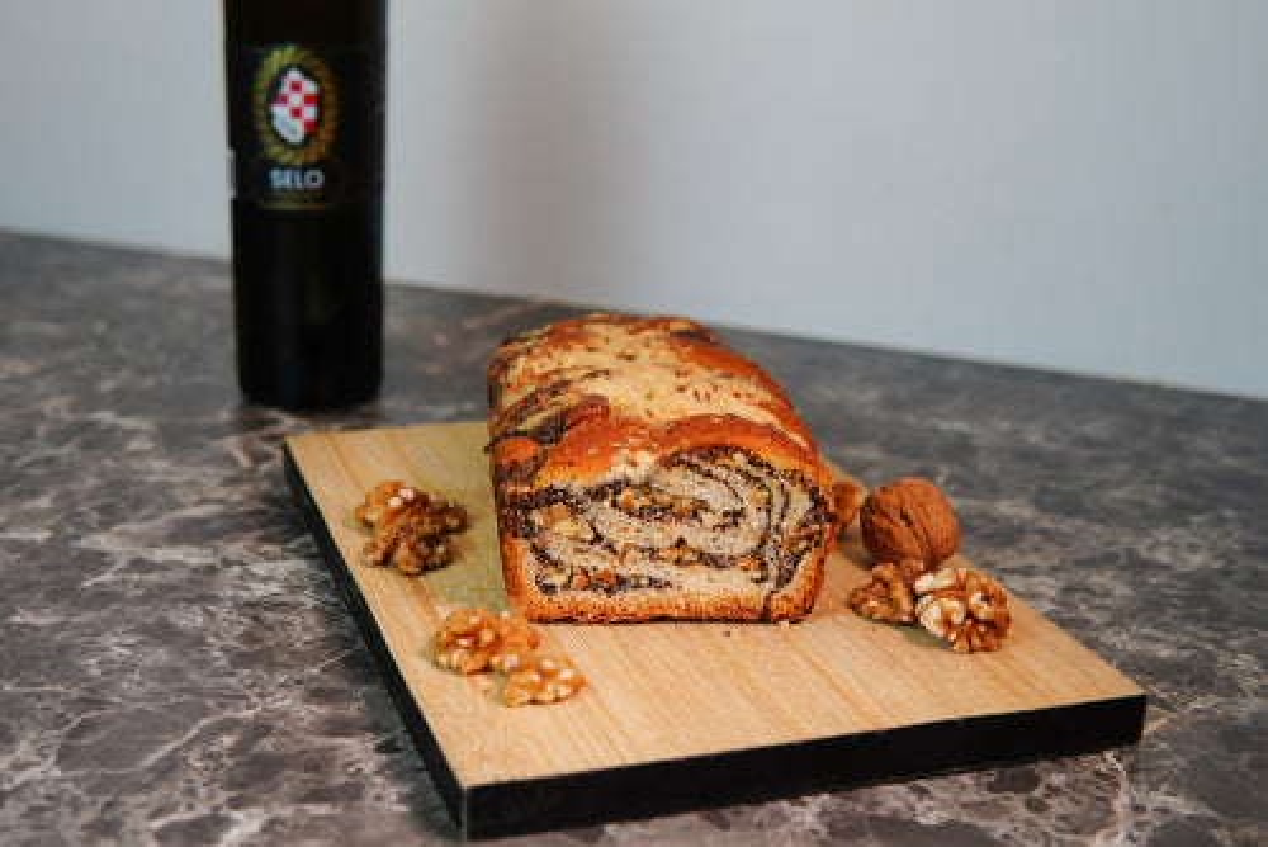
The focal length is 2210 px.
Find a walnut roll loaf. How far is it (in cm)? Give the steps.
Pixel: (653, 478)
Endpoints: (490, 389), (822, 571)
Apparent size = √((822 − 490)² + (571 − 389)²) = 379 px
Physical size ≈ 12.8 cm
Distance from the camera = focal length × physical size / apparent size = 2210 × 12.8 / 379 = 74.6 cm
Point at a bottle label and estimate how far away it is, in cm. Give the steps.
Pixel: (305, 125)
Endpoints: (285, 44), (325, 206)
Apparent size = √((325 − 285)² + (206 − 44)²) = 167 px
Physical size ≈ 6.9 cm
Distance from the camera = focal length × physical size / apparent size = 2210 × 6.9 / 167 = 91.3 cm
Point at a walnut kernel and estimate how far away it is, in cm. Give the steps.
Pixel: (409, 528)
Endpoints: (353, 513), (460, 531)
Apparent size = √((460 − 353)² + (531 − 513)²) = 109 px
Physical size ≈ 3.8 cm
Distance from the camera = focal length × physical size / apparent size = 2210 × 3.8 / 109 = 77.0 cm
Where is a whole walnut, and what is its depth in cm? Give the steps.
Pixel: (909, 523)
Endpoints: (860, 510), (957, 536)
Apparent size = √((957 − 860)² + (536 − 510)²) = 100 px
Physical size ≈ 3.5 cm
Distance from the camera = focal length × physical size / apparent size = 2210 × 3.5 / 100 = 77.3 cm
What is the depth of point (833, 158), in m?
1.110
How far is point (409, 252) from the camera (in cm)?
121.7
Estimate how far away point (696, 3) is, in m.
1.102
